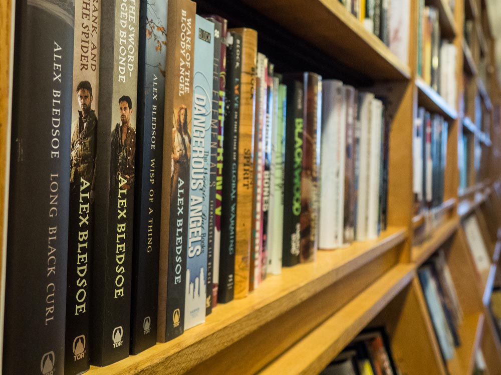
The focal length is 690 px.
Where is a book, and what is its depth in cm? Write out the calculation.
Pixel: (199, 174)
Edges: (194, 324), (204, 19)
Apparent size = sqrt((204 - 194)**2 + (324 - 19)**2) = 305 px
True size ~ 21.9 cm
Distance = focal length * true size / apparent size = 690 * 21.9 / 305 = 49.5 cm
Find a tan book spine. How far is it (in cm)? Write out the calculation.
Pixel: (245, 162)
Edges: (241, 296), (249, 30)
Apparent size = sqrt((249 - 241)**2 + (296 - 30)**2) = 266 px
True size ~ 21.1 cm
Distance = focal length * true size / apparent size = 690 * 21.1 / 266 = 54.7 cm
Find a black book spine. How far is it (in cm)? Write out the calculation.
Pixel: (213, 168)
Edges: (207, 314), (217, 22)
Apparent size = sqrt((217 - 207)**2 + (314 - 22)**2) = 292 px
True size ~ 21.8 cm
Distance = focal length * true size / apparent size = 690 * 21.8 / 292 = 51.5 cm
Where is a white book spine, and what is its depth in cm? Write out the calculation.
Pixel: (327, 163)
Edges: (326, 247), (330, 79)
Apparent size = sqrt((330 - 326)**2 + (247 - 79)**2) = 168 px
True size ~ 17.8 cm
Distance = focal length * true size / apparent size = 690 * 17.8 / 168 = 73.1 cm
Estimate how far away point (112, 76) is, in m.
0.429
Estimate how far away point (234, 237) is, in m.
0.542
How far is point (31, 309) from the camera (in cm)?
39.2
